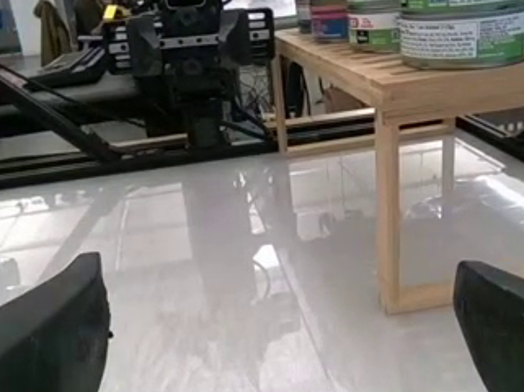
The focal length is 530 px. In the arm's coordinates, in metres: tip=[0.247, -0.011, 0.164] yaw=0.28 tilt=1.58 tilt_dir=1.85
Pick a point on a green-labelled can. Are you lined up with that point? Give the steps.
Green-labelled can: at (376, 20)
Going straight down, the gripper lands: below the picture
Error right in the picture ≈ 0.103 m
Error up in the picture ≈ 0.358 m
Picture right, in the arm's axes = (cos(yaw), sin(yaw)) = (cos(0.28), sin(0.28)) = (0.961, 0.276)
Picture up, in the arm's axes = (-sin(yaw), cos(yaw)) = (-0.276, 0.961)
Move = error right × picture right + error up × picture up = 0.103 × (0.961, 0.276) + 0.358 × (-0.276, 0.961) = (0.000, 0.372) m
Target = tip + move = (0.247, -0.011) + (0.000, 0.372) = (0.247, 0.361) m
Distance to move = √(0.000² + 0.372²) = 0.372 m
Lined up (within 0.02 m)? 0.372 ≥ 0.02, so no
